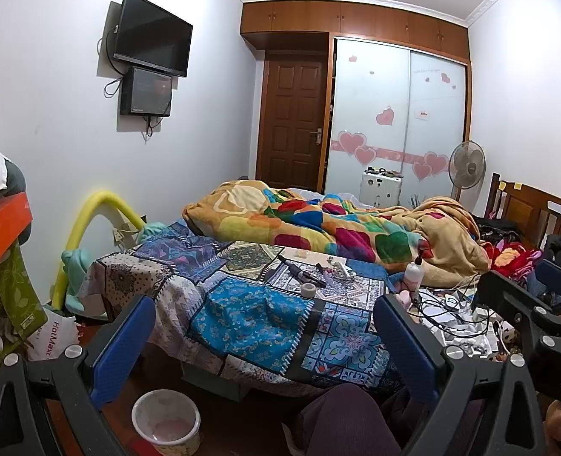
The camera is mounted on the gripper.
Comparing how far the surface at (468, 216) and the patchwork bedspread at (255, 322) are from the camera, the nearer is the patchwork bedspread at (255, 322).
Between the colourful quilt at (327, 225) and the trash bin at (166, 422), the one closer to the camera is the trash bin.
Of the surface at (189, 48) and the surface at (218, 414), the camera is farther from the surface at (189, 48).
Along the camera's viewing axis, the surface at (55, 134) is 80 centimetres out.
The distance of the patchwork bedspread at (255, 322) from the trash bin at (166, 422) is about 47 centimetres.
